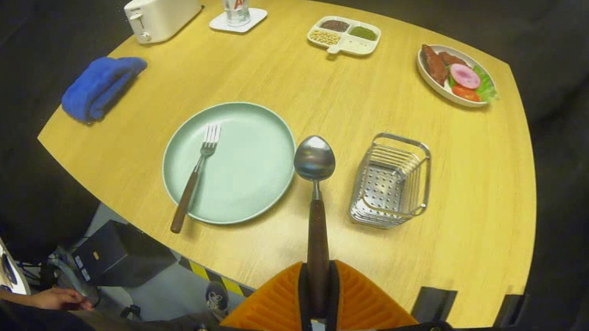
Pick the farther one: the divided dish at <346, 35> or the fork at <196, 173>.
The divided dish.

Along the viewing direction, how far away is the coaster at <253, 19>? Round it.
57 cm from the camera.

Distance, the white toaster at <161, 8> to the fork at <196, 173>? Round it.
Close to 52 cm.

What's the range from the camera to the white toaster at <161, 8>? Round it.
Estimated at 46 cm.

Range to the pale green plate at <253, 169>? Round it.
It's about 37 cm away.

